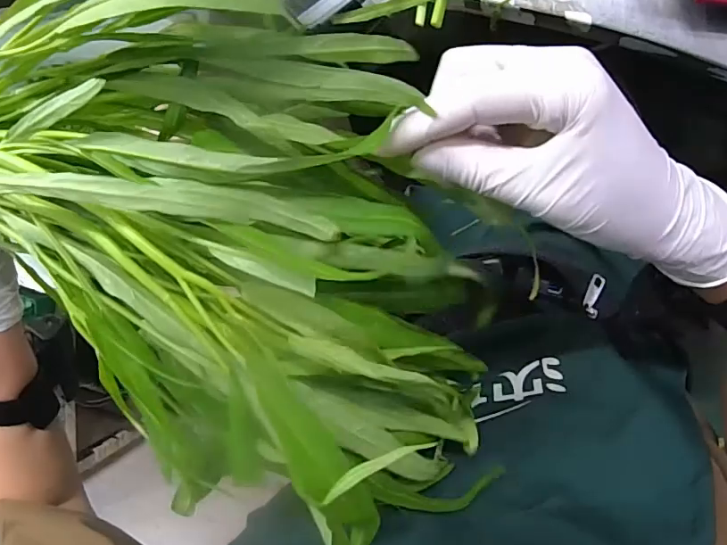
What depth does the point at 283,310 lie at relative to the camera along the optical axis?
7.84 inches

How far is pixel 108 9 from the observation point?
0.155 meters

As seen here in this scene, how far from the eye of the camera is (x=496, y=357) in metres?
0.370

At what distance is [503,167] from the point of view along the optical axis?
8.04 inches

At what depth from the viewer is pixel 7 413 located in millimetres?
300

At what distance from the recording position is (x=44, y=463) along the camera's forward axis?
1.057 feet

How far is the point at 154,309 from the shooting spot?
18.6 centimetres
